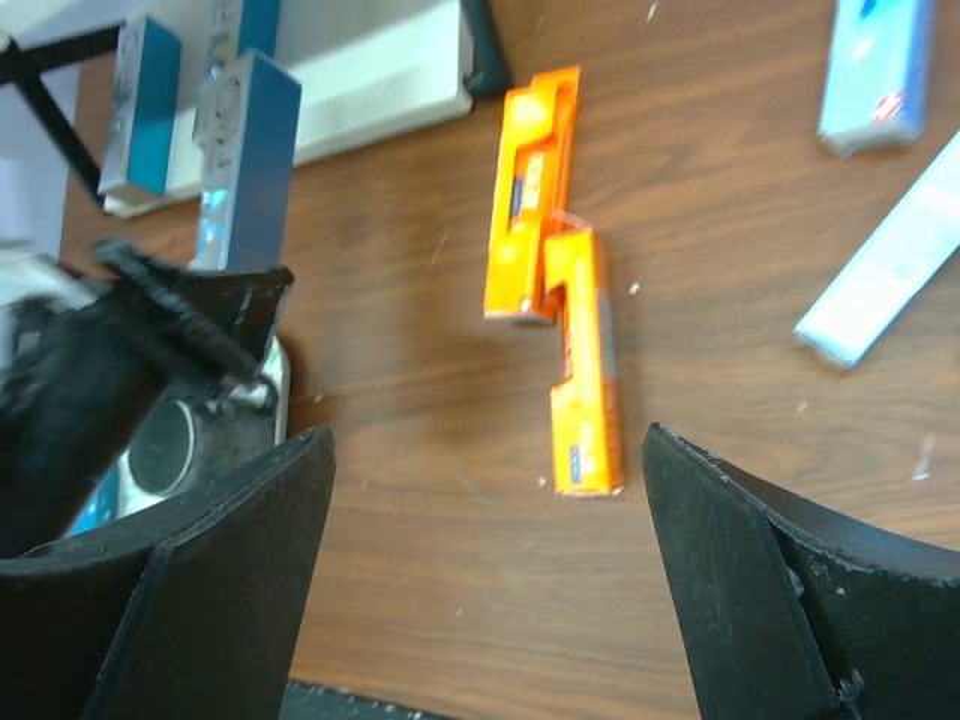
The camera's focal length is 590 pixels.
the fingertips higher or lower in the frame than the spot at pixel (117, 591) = Higher.
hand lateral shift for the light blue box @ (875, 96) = Right: 7.6 inches.
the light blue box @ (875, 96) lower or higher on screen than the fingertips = Higher.
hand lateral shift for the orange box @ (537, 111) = Right: 1.3 inches.
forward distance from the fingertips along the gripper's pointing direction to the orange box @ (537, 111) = 12.1 inches.
